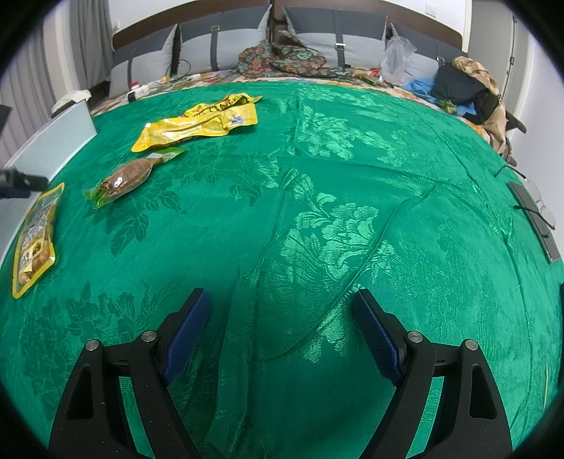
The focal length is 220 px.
### Order the spot at x=302, y=239 and the spot at x=420, y=204 by distance to the camera: which is closest?
The spot at x=302, y=239

### The spot at x=118, y=157 is how far from the camera?
225 mm

### Range to the spot at x=136, y=319?
103 mm

### Check the photo: how much farther is the spot at x=163, y=99 than the spot at x=233, y=180?
213 mm

### depth from camera for the spot at x=134, y=208
159 mm

### Find the real distance, not the image one, between the spot at x=233, y=180 and the spot at x=134, y=208.
92 mm

